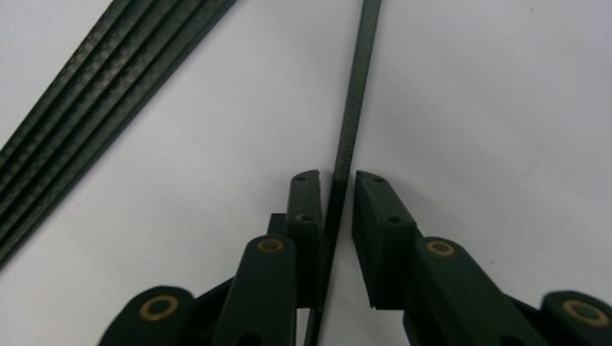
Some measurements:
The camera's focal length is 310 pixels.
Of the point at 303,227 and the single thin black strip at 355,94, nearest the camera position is the point at 303,227.
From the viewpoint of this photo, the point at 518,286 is 11.3 cm away.
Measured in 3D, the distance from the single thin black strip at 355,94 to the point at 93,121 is 9.3 cm.
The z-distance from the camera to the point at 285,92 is 10.8 cm.
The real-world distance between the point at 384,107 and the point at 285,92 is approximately 3.4 cm.
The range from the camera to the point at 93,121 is 11.1 cm.
